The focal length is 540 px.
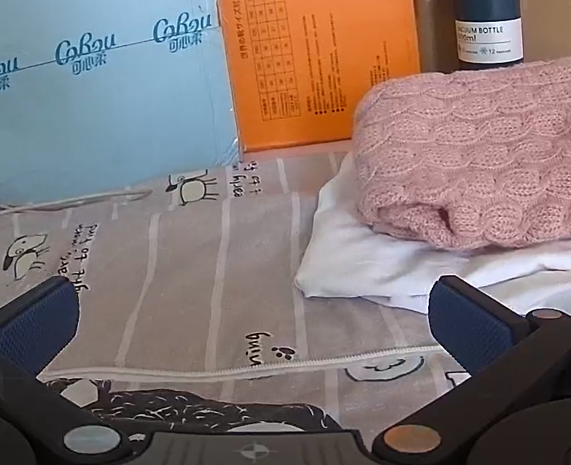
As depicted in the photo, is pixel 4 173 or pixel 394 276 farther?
pixel 4 173

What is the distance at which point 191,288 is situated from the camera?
0.309 meters

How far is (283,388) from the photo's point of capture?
0.757 ft

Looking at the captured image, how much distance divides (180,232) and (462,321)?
25.2 cm

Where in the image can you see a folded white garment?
(451,264)

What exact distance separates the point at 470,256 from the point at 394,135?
0.080 m

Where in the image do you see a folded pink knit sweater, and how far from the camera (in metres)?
(524, 146), 0.284 metres

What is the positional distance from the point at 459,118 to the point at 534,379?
257 millimetres

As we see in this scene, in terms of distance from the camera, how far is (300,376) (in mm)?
238

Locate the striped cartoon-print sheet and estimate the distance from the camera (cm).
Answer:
[196, 250], 33.6 cm

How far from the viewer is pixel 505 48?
1.450 feet

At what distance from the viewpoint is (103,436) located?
0.060m

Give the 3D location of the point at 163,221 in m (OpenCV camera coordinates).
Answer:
(-0.079, -0.006, 0.348)

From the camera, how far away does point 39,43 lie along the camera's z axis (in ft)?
1.292

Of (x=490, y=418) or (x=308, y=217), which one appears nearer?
(x=490, y=418)

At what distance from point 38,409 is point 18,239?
1.102ft

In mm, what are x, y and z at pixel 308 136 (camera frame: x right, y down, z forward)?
(24, -97, 547)

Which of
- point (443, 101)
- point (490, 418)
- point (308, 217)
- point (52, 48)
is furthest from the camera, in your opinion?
point (52, 48)

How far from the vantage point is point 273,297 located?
0.963ft

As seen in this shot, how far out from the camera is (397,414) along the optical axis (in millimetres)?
205

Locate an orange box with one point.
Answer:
(305, 7)
